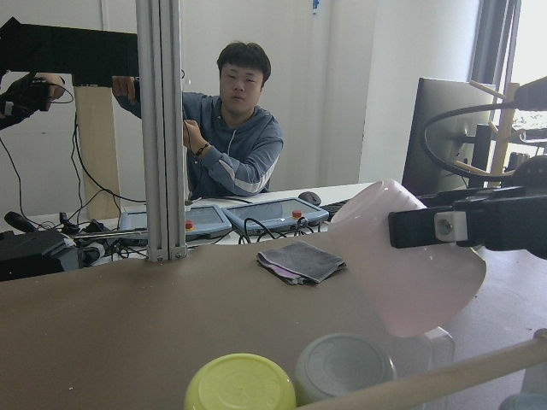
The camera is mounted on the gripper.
Find out if point (244, 369) is farther than 10 cm from the camera Answer: Yes.
What's the difference between how far point (355, 39) is and how far point (11, 42) is from the camera? Answer: 132.8 cm.
Distance, point (256, 179) to point (11, 42)? Answer: 82.7 cm.
Check whether the distance from the camera to point (227, 104) is below 400 cm. Answer: Yes.
Would point (337, 305) be more than 30 cm from the camera in this shot? Answer: Yes.
How far is point (82, 102) from me, looking through this camera? Answer: 111.6 cm.
